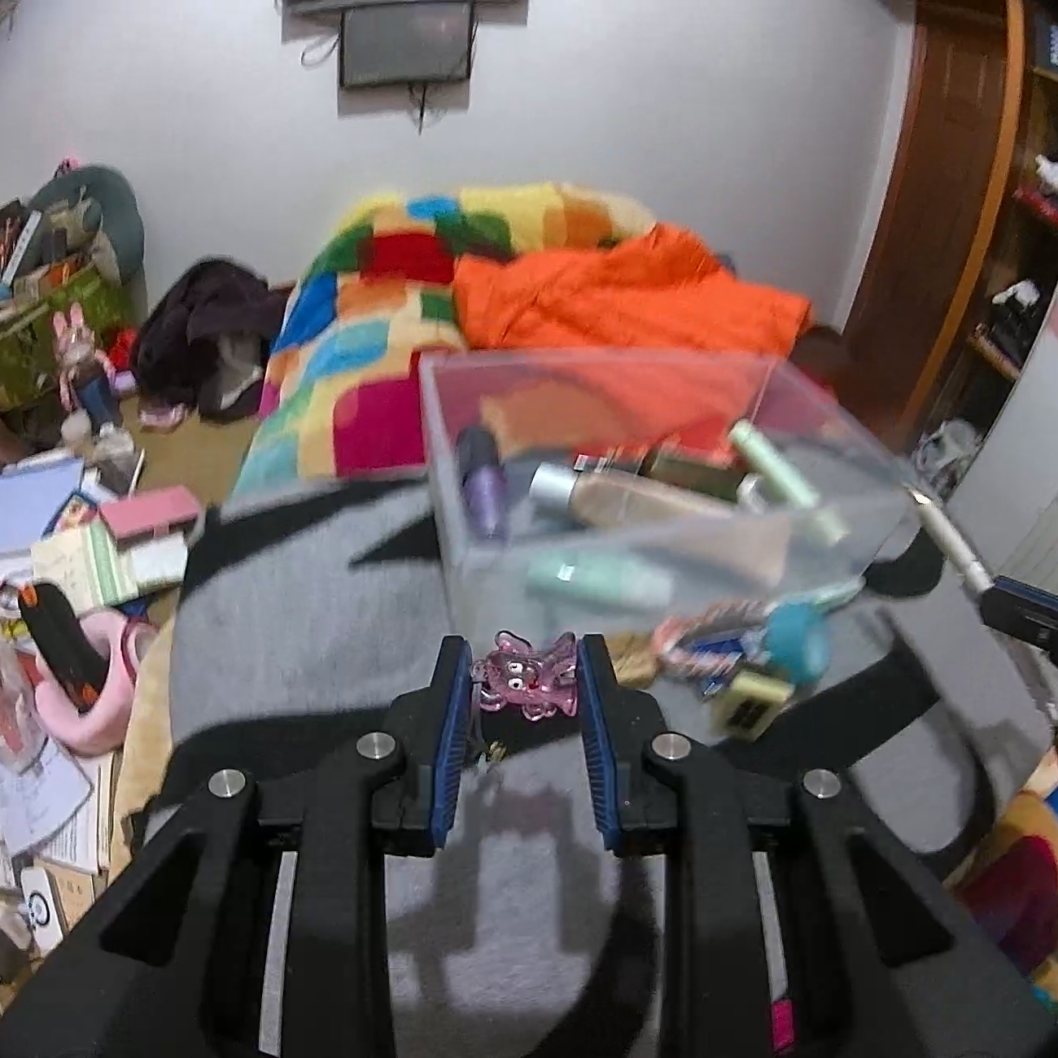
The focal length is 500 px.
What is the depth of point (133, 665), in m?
0.383
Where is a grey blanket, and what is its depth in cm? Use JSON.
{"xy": [299, 619], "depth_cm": 22.0}
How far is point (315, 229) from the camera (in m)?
1.366
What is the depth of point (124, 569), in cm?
48.6
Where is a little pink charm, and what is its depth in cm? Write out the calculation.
Location: (526, 675)
Edges: (525, 640), (525, 717)
Apparent size = 717 - 640 = 77 px
Physical size ≈ 2.0 cm
Distance = focal length · physical size / apparent size = 500 · 2.0 / 77 = 13.0 cm
